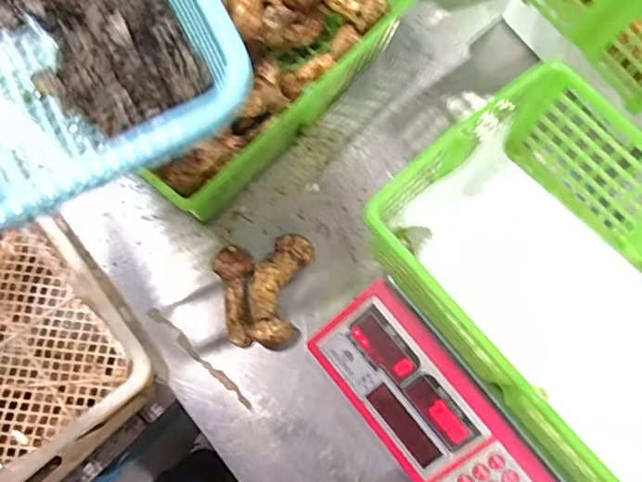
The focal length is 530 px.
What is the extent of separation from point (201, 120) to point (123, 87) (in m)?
0.10

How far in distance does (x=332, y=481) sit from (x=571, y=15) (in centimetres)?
51.2

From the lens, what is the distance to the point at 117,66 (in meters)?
0.36

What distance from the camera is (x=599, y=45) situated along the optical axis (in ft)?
1.67

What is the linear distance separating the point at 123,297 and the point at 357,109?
33.7cm

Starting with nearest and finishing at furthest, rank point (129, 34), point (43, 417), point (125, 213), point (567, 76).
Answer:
point (129, 34) → point (567, 76) → point (125, 213) → point (43, 417)

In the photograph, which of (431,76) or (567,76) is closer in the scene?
(567,76)

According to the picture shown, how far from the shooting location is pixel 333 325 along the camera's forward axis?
0.51 meters

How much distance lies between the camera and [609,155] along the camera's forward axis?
43.4 centimetres

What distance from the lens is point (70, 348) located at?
2.130 ft

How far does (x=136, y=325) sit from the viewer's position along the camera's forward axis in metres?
0.55

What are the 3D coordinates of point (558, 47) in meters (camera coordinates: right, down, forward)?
(0.273, -0.223, 0.609)

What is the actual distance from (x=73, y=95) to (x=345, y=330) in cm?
30.2

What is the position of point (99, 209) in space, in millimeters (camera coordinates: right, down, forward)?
(-237, -33, 565)

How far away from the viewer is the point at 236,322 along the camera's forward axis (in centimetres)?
52.6

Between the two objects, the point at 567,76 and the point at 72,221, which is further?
the point at 72,221

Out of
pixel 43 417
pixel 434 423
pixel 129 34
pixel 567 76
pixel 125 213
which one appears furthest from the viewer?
pixel 43 417

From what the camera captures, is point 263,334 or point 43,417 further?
point 43,417

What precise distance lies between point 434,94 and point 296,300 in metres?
0.30

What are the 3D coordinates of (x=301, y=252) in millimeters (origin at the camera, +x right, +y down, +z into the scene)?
(-19, 12, 537)

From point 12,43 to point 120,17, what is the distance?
0.09m

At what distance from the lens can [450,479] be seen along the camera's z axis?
47.7cm

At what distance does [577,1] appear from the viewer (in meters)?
0.51
